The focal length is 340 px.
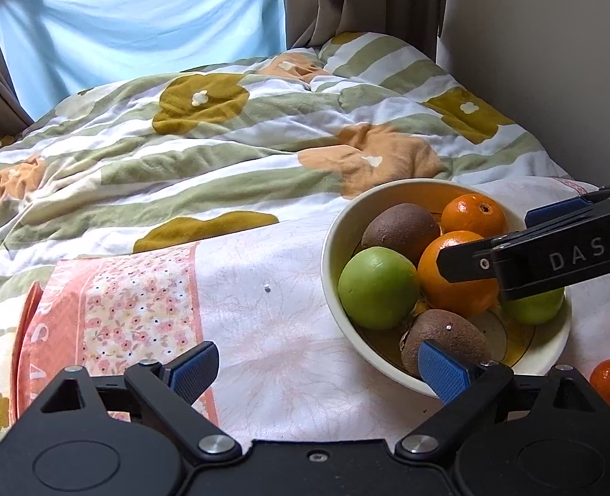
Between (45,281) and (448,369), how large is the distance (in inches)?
25.97

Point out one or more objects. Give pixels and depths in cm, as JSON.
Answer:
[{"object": "blue cloth", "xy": [139, 25], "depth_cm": 99.9}]

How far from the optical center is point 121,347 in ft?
0.755

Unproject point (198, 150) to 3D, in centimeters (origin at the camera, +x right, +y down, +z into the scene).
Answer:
(-22.2, -20.3, 67.5)

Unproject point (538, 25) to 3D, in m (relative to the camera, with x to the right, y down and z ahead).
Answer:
(0.667, -0.669, 0.673)

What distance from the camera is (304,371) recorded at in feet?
0.716

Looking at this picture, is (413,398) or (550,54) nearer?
(413,398)

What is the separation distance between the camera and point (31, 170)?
67.4cm

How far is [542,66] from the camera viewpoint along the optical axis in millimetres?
729

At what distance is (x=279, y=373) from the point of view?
21.8 centimetres

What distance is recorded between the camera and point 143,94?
0.833 metres

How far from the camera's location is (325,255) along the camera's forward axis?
0.237 meters

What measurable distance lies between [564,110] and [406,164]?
59.6 centimetres

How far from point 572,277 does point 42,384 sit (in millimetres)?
339

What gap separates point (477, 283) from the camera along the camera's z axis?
20.1 cm

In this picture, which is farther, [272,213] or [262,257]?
[272,213]

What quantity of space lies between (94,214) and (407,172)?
24.49 inches

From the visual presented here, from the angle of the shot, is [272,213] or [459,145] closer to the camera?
[272,213]
